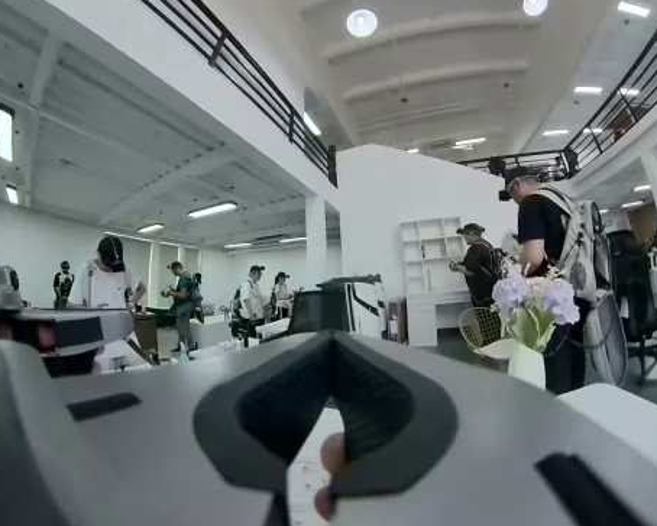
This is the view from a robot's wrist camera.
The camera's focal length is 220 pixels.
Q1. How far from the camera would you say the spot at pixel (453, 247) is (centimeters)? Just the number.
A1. 337.7

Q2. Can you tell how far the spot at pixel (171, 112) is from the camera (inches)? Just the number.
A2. 62.5

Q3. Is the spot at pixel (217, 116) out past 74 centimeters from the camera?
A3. yes

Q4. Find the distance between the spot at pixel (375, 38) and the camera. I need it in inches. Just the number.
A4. 140.4

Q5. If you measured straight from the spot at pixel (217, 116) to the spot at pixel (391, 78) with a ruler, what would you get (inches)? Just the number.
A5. 234.0

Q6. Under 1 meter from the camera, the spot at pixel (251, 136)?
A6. no

